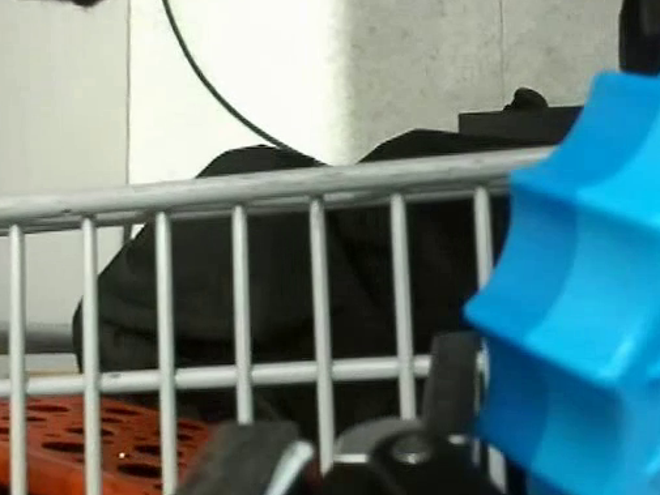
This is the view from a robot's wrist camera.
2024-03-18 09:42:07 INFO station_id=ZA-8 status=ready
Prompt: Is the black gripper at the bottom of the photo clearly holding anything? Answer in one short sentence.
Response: No, it isn't clearly holding anything, though it is close to the wire rack.

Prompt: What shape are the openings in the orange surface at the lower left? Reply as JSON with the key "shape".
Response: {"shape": "oval"}

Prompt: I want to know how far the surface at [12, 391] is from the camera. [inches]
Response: 10.4

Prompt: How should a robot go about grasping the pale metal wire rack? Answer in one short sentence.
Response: Close the fingers around one of its bars, keeping clear of the neighbouring bars.

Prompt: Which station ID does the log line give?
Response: ZA-8

